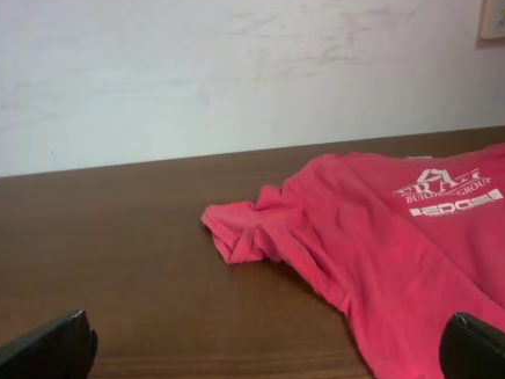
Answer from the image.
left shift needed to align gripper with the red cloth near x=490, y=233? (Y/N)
N.
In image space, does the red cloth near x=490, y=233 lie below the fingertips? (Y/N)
N.
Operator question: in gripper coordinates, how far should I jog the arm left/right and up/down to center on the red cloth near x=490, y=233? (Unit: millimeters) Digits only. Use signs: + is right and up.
217, -116
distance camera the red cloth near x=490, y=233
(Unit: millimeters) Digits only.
364
